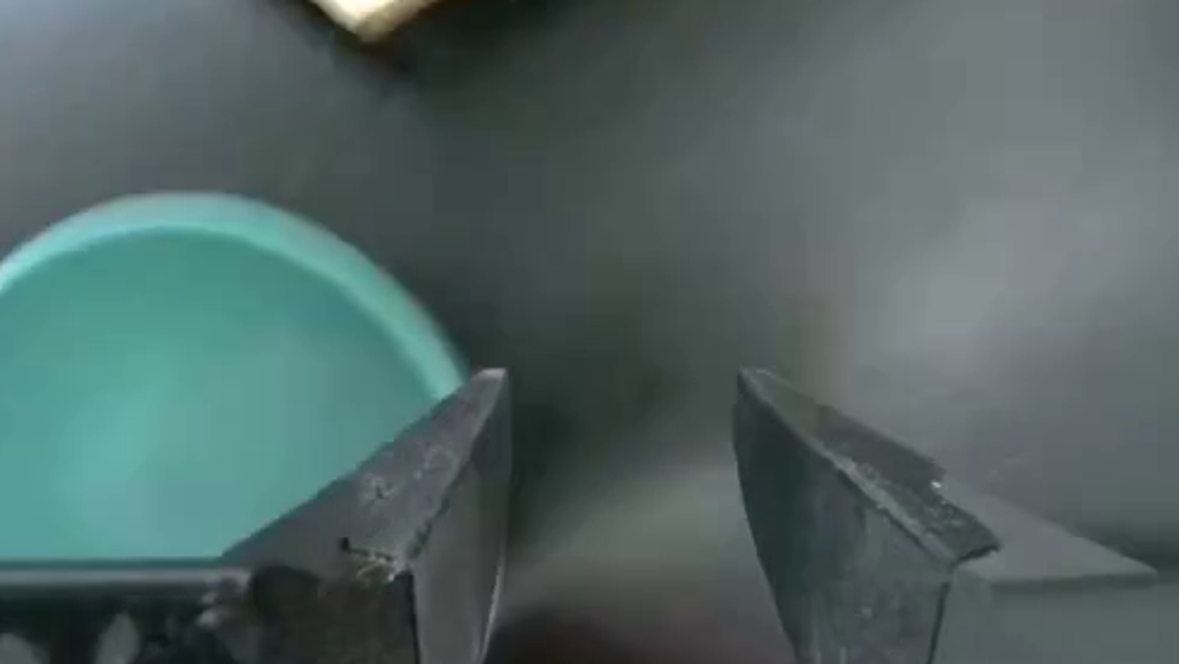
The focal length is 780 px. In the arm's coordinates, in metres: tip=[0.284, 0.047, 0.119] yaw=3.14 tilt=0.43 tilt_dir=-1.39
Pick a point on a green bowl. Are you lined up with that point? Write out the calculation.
Green bowl: pixel (142, 392)
Going straight down, the gripper lands at: (623, 362)
Error right in the image ≈ -0.132 m
Error up in the image ≈ -0.007 m
Image right, in the arm's axes = (cos(yaw), sin(yaw)) = (cos(3.14), sin(3.14)) = (-1.000, 0.002)
Image up, in the arm's axes = (-sin(yaw), cos(yaw)) = (-0.002, -1.000)
Move = error right × image right + error up × image up = -0.132 × (-1.000, 0.002) + (-0.007) × (-0.002, -1.000) = (0.132, 0.007) m
Goal = tip + move = (0.284, 0.047) + (0.132, 0.007) = (0.416, 0.054) m
Distance to move = √(0.132² + 0.007²) = 0.132 m
Lined up (within 0.02 m)? 0.132 ≥ 0.02, so no
